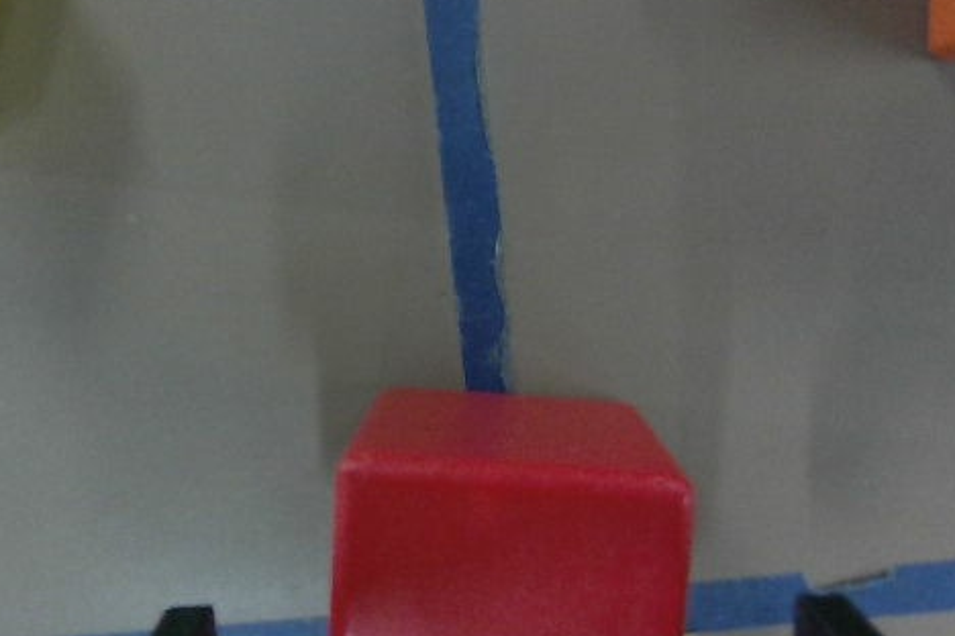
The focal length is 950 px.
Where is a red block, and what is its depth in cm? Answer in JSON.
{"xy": [513, 543], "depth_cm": 13.1}
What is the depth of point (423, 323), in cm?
17.8
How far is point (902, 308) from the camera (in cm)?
17.2
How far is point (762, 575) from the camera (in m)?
0.178
